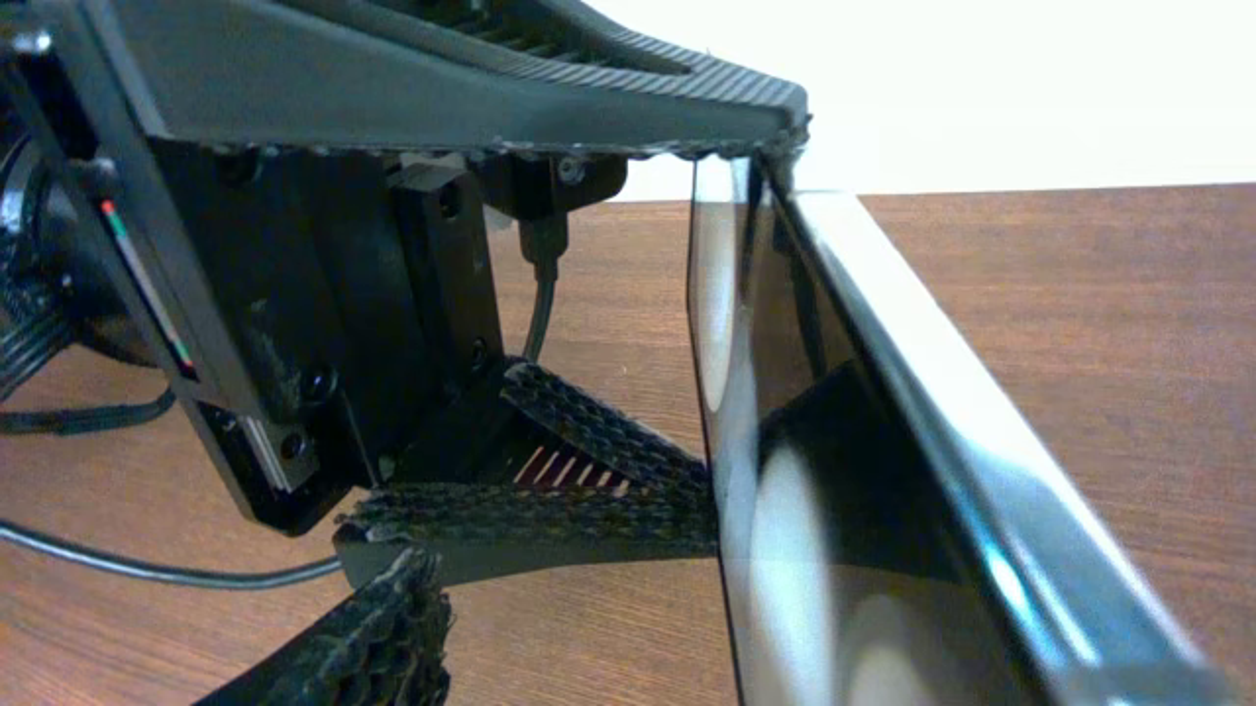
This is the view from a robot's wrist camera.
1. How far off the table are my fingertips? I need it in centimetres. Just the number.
21
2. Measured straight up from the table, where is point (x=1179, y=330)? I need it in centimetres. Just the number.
0
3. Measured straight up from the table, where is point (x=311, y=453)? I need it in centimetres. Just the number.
21
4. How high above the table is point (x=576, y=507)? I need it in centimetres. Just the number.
19
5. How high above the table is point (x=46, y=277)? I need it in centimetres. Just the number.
25
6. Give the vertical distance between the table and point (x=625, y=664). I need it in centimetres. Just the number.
0
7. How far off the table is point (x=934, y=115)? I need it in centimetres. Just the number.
6
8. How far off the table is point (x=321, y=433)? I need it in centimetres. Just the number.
21
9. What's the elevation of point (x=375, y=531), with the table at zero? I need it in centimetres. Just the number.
20
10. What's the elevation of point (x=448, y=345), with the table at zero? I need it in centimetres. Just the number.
21
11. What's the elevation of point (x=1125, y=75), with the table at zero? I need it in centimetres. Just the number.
8
